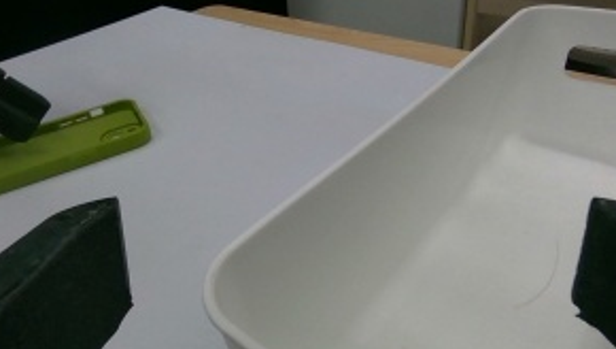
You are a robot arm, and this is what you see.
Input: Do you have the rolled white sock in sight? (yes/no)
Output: no
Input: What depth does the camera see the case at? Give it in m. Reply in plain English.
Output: I'd say 0.374 metres.
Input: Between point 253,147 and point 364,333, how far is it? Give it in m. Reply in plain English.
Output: Close to 0.186 metres.
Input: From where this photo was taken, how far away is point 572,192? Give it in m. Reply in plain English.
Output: 0.279 metres.
